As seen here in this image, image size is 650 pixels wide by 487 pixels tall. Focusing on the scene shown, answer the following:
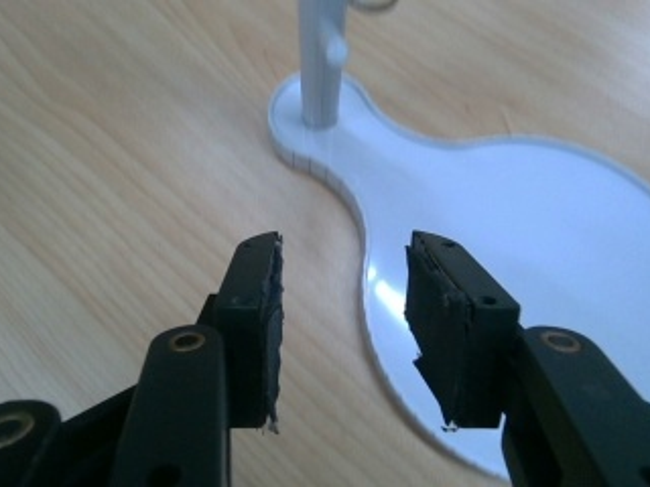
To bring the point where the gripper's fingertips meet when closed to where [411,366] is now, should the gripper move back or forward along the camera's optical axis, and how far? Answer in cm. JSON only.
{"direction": "forward", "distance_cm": 8.7}

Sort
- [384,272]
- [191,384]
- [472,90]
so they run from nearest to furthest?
[191,384] < [384,272] < [472,90]

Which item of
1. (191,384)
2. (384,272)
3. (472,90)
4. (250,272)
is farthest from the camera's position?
(472,90)

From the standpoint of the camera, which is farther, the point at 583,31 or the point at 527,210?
the point at 583,31

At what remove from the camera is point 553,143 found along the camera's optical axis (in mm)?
241

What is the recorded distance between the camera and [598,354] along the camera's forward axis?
0.222 feet

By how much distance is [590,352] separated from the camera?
2.68 inches

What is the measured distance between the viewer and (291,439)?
201mm

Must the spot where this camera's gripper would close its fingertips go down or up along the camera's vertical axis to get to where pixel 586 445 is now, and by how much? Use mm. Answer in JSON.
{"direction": "down", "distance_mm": 17}

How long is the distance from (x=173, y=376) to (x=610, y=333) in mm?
214

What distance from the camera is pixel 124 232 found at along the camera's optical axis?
233 mm

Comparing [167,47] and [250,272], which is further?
[167,47]

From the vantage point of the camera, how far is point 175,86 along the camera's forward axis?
10.41 inches

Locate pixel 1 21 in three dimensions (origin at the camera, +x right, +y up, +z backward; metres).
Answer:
(-0.214, 0.147, -0.281)

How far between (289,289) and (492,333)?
157 mm

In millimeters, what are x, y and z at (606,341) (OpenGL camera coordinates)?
(130, -46, -208)

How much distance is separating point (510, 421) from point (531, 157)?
19.8 centimetres

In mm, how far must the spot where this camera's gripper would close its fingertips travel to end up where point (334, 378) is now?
113

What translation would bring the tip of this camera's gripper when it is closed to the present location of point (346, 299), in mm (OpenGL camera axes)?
(6, -22, -110)

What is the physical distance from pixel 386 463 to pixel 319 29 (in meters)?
0.189

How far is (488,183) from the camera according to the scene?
0.234 m

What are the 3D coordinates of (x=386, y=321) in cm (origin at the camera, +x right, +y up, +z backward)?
(2.9, -3.6, -20.6)

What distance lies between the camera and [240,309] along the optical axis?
73 millimetres

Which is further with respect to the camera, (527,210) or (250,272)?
(527,210)

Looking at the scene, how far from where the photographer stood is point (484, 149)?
0.788 ft

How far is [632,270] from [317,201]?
0.522 feet

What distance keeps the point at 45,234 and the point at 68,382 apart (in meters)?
0.081
